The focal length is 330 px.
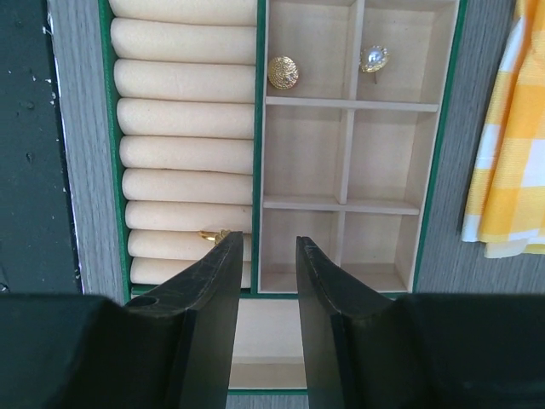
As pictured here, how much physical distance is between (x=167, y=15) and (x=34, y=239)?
0.461ft

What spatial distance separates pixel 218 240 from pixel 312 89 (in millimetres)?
88

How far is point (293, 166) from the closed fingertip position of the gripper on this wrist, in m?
0.05

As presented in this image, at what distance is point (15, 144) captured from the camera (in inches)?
6.66

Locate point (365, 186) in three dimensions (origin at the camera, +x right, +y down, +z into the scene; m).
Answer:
(0.049, -0.010, 0.179)

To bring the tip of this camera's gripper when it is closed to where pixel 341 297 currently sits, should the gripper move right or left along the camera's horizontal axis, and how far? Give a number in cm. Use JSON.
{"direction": "right", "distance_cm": 1.9}

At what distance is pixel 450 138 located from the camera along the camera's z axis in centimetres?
17.9

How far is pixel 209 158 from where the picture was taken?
15.8cm

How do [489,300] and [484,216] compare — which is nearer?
[489,300]

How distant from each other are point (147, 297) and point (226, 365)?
0.137 feet

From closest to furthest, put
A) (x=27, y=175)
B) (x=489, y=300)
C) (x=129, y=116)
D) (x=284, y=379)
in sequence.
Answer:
1. (x=489, y=300)
2. (x=129, y=116)
3. (x=27, y=175)
4. (x=284, y=379)

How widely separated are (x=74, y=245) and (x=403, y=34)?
206 mm

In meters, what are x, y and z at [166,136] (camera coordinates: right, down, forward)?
(-0.050, -0.032, 0.156)

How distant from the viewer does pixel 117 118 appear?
0.15 meters

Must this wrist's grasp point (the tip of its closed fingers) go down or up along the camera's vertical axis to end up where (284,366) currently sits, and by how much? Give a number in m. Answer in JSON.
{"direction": "down", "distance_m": 0.083}

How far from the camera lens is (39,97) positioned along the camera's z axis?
0.16m

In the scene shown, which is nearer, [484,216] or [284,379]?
[484,216]

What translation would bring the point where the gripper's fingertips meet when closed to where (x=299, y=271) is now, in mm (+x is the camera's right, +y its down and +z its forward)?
(12, 7, -25)

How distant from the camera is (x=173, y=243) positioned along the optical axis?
16.9cm

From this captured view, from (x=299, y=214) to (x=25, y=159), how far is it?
0.15 meters

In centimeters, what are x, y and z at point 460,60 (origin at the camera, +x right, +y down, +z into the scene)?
(9.5, -7.3, 16.7)

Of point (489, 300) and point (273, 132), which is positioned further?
point (273, 132)

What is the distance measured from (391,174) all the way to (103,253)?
16.6 centimetres

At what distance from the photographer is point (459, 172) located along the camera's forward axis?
0.18 meters

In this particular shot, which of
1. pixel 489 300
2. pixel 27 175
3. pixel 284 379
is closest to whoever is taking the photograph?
pixel 489 300

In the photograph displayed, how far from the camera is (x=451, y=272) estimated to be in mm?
202

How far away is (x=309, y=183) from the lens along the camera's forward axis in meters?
0.18
